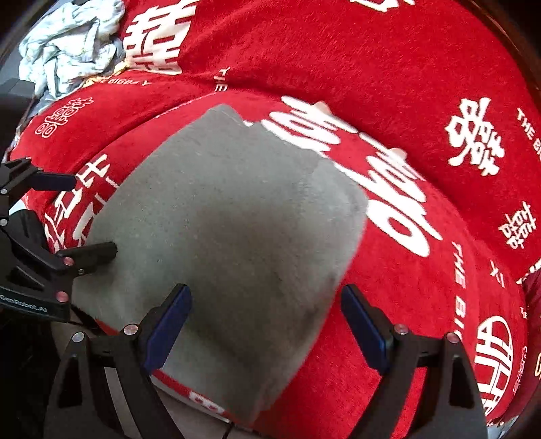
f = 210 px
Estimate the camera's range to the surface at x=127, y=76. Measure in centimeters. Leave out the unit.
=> 41.2
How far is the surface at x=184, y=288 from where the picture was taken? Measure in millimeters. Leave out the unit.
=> 103
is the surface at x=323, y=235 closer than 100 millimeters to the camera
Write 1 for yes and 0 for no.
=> 0
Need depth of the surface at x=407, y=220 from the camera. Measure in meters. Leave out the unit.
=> 0.253
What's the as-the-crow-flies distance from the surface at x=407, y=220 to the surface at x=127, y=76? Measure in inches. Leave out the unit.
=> 32.1
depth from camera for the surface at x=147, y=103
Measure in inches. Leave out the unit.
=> 13.7
